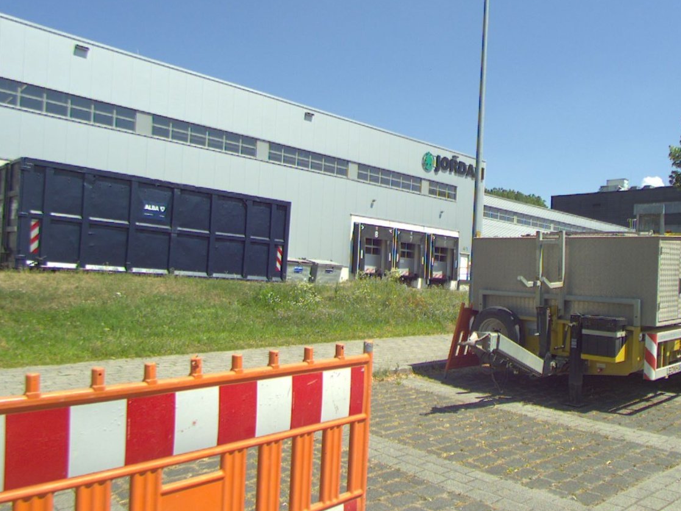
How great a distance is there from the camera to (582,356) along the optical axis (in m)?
6.98

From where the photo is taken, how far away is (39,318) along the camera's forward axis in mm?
10357

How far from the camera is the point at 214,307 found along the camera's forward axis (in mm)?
12394

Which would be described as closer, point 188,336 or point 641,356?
point 641,356

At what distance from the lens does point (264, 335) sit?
10594mm

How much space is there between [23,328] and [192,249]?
6435mm

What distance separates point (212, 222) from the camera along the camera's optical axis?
16230mm

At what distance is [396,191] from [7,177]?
3329 cm

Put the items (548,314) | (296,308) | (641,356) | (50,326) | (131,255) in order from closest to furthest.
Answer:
(641,356)
(548,314)
(50,326)
(296,308)
(131,255)

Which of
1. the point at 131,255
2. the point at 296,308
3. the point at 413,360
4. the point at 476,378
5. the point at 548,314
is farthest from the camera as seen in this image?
the point at 131,255

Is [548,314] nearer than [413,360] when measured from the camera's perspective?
Yes

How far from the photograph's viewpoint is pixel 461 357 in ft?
28.1

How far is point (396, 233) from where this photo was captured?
44.3m

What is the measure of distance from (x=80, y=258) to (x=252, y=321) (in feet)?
16.6

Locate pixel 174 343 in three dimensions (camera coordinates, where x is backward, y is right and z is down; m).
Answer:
(-9.32, -2.52, 1.29)

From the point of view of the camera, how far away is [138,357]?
8519 mm

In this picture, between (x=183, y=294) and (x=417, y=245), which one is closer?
(x=183, y=294)

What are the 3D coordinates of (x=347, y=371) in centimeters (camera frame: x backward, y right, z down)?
(-792, 9, 146)

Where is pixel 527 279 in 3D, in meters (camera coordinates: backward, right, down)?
(-7.23, 2.28, 0.28)

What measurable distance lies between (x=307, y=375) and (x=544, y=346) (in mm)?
2950

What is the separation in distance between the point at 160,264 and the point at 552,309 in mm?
10808

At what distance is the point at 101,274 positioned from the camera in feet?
43.9

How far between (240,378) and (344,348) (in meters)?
3.05
